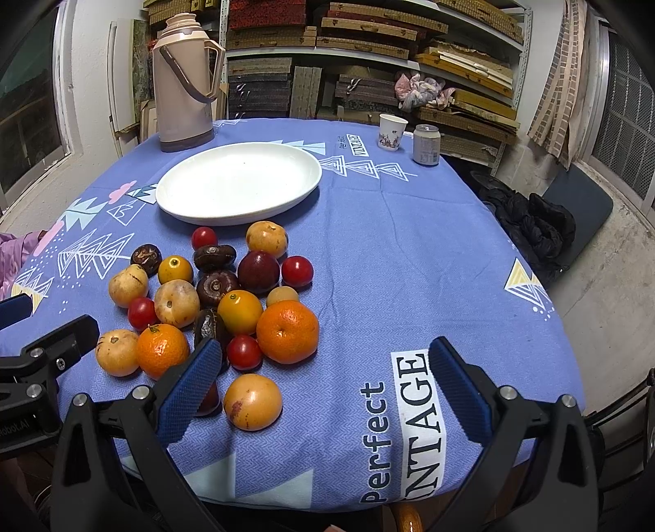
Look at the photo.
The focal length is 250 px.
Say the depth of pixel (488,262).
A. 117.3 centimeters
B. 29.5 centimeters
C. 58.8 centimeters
B.
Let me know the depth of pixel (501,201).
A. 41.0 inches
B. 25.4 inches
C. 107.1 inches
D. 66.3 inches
A.
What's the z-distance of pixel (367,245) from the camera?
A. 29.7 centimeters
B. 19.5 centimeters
A.
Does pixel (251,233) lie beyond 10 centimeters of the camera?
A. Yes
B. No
A.
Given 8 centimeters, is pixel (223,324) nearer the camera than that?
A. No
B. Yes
A.
